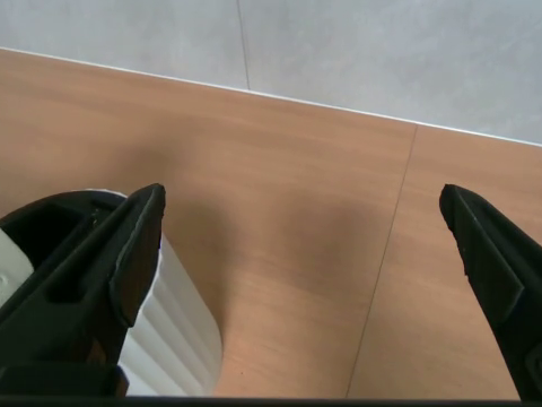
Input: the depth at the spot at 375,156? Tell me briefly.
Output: The depth is 54.7 centimetres.
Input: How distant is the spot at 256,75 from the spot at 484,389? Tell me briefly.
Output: About 54.7 centimetres, straight-line.
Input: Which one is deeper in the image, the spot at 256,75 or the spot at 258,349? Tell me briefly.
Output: Looks like the spot at 256,75.
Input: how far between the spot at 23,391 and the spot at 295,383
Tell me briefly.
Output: Just about 33.9 centimetres.
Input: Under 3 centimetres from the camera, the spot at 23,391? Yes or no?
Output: No.
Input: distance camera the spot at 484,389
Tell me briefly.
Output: That's 34.2 centimetres.
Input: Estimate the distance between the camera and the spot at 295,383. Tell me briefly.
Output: Approximately 35.6 centimetres.
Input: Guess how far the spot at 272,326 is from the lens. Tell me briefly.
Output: Looks like 39.4 centimetres.
